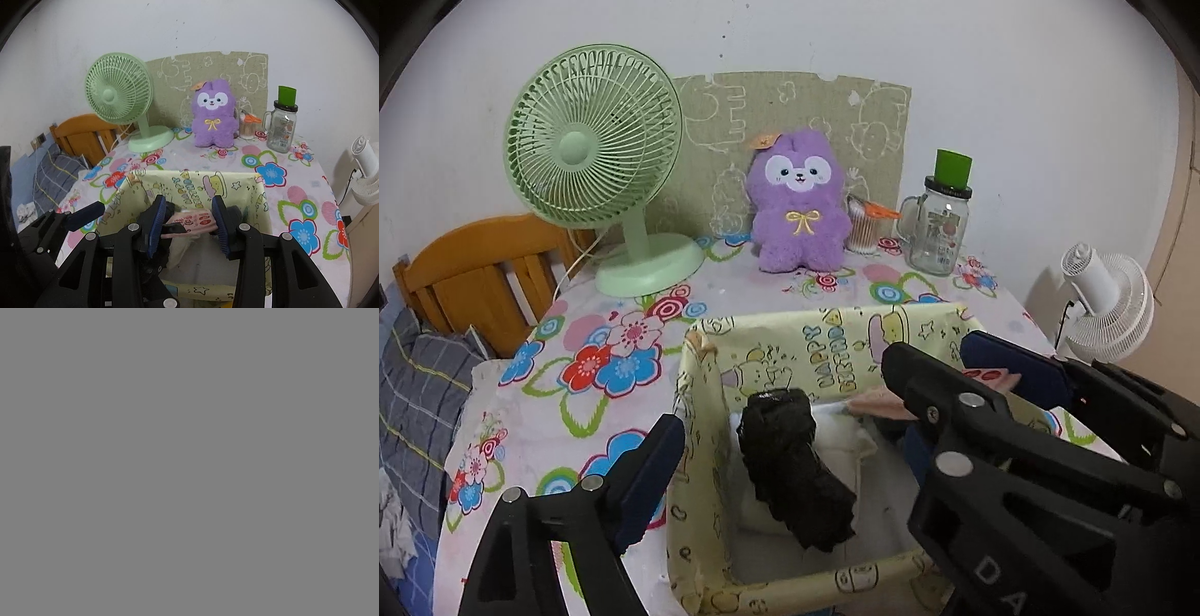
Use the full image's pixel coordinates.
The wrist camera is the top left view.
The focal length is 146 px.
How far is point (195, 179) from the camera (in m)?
0.20
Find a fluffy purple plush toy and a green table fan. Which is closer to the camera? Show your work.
Fluffy purple plush toy: pixel (214, 117), depth ≈ 38.9 cm
Green table fan: pixel (119, 93), depth ≈ 30.2 cm
Compare the depths: 30.2 < 38.9
Answer: green table fan
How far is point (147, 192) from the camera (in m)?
0.24
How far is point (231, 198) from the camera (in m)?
0.21
